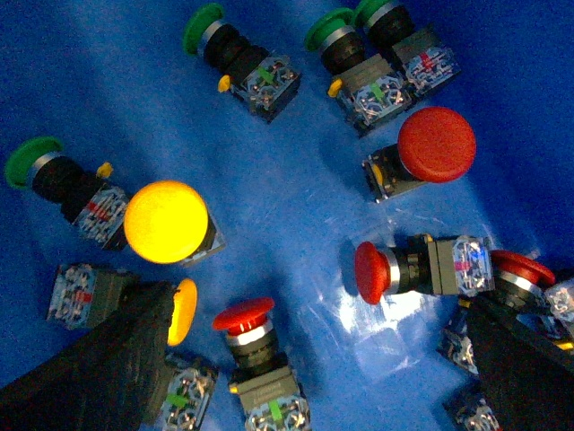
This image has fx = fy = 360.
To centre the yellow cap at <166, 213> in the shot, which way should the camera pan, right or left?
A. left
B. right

A. left

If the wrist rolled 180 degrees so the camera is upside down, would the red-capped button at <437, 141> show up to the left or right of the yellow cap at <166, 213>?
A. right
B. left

B. left

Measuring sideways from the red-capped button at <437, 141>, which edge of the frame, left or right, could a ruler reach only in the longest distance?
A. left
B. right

A. left

